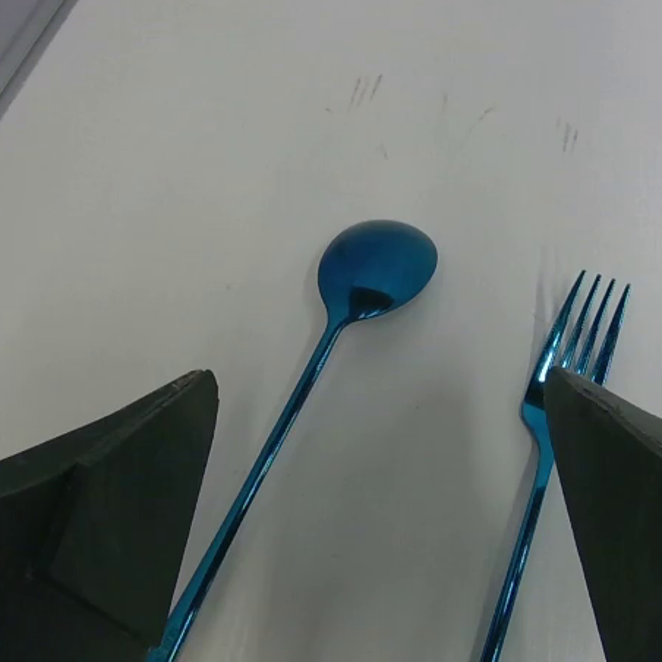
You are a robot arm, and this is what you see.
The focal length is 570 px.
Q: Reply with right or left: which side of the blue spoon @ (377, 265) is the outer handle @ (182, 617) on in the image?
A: Left.
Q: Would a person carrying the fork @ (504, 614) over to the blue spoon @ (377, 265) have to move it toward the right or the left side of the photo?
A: Left.
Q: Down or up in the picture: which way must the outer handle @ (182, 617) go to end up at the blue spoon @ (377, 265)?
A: Up.
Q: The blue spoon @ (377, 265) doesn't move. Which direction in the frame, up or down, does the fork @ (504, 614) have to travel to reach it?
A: Up.
